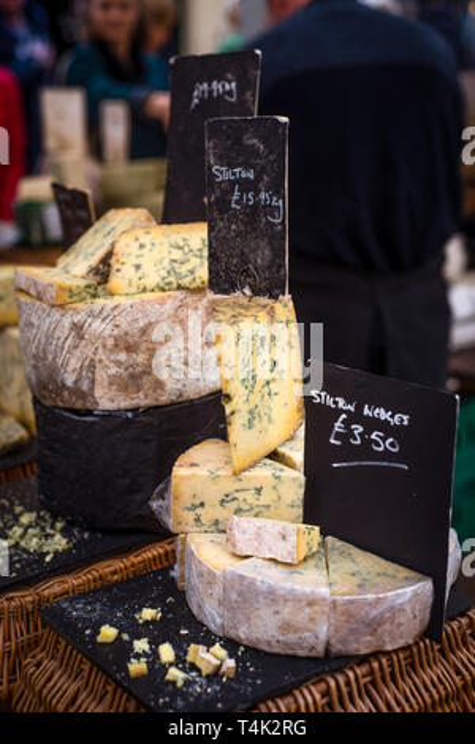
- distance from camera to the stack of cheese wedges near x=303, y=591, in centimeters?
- About 105.9 cm.
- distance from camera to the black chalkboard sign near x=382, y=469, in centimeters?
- About 109.7 cm.
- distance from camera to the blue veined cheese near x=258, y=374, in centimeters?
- About 115.8 cm.
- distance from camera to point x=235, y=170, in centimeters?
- About 114.7 cm.
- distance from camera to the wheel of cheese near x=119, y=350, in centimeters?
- About 122.0 cm.
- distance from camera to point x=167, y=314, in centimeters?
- About 122.2 cm.
